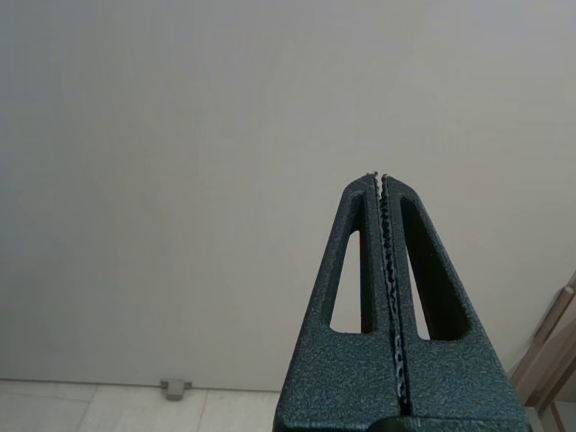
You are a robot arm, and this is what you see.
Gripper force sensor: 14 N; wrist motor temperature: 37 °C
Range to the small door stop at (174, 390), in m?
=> 0.810
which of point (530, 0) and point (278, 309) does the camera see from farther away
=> point (278, 309)
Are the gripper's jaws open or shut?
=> The gripper's jaws are shut, with their inner edges meeting.
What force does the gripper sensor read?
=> The gripper force sensor reads 14 N.
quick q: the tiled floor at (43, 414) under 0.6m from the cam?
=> No.
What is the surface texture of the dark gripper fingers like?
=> speckled and grainy
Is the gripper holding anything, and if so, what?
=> No, the gripper isn't holding anything.
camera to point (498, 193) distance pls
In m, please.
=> 0.568
